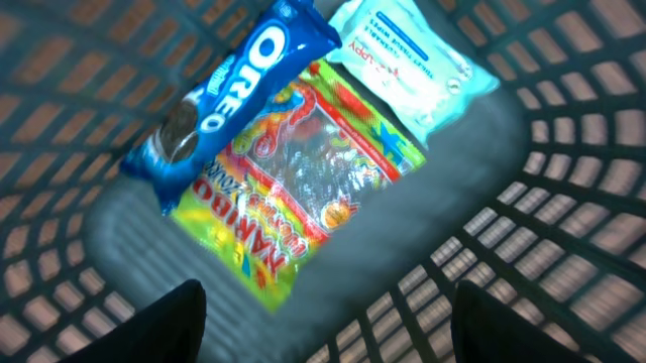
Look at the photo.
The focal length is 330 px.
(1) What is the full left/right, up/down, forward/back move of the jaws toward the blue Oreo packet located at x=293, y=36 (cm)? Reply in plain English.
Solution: Approximately 2.2 cm left, 6.3 cm up and 17.9 cm forward.
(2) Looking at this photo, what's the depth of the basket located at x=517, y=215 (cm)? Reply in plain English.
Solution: The depth is 23.7 cm.
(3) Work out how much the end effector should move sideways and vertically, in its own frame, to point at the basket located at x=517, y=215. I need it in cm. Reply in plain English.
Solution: The in-plane displacement from the gripper axis to the basket located at x=517, y=215 amounts to 14.0 cm right and 5.3 cm down.
